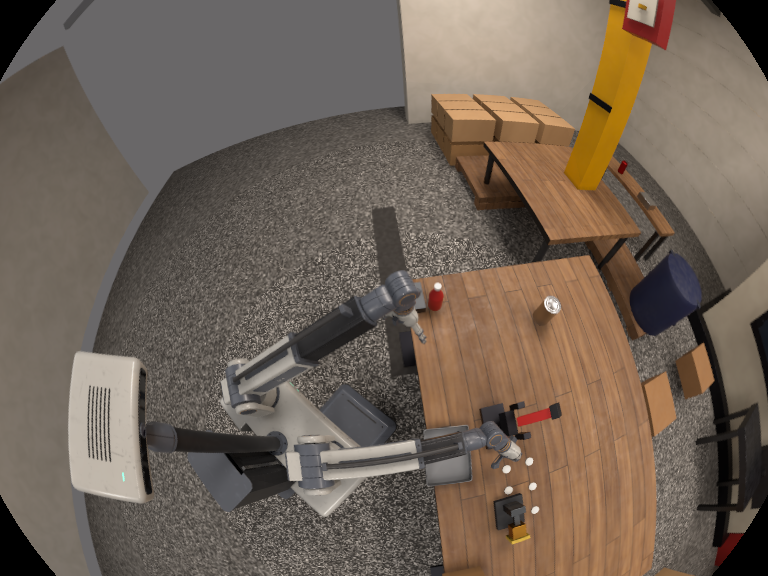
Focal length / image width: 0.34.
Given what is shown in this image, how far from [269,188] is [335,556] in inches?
164.32

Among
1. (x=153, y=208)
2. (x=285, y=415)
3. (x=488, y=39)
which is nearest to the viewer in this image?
(x=285, y=415)

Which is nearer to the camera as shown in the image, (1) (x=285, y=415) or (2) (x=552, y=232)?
(1) (x=285, y=415)

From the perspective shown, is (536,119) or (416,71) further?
(416,71)

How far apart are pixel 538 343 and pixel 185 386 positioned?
2.899m

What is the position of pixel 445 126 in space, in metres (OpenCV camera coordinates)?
(0.781, -2.050, 2.843)

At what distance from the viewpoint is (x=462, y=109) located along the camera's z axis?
2683 millimetres

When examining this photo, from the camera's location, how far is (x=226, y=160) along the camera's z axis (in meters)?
4.093

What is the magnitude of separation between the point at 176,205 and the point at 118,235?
1.828m

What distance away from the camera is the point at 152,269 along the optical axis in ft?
9.272

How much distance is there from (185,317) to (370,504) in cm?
260.5

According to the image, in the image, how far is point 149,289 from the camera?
2.635 meters

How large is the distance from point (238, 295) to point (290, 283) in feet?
1.981

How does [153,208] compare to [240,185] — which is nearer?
[240,185]

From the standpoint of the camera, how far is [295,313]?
7.367 feet

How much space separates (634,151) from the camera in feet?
10.817

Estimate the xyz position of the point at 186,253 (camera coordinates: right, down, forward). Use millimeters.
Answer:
(-2692, -470, 2861)

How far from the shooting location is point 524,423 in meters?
0.758

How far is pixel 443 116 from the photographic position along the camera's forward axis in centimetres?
280.6

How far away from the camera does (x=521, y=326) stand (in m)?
1.125

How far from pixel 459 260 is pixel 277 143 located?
3968 millimetres

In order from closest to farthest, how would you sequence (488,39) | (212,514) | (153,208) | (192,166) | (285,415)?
(285,415) → (212,514) → (488,39) → (153,208) → (192,166)

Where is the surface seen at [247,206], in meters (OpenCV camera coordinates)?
(-1.868, -1.115, 3.149)
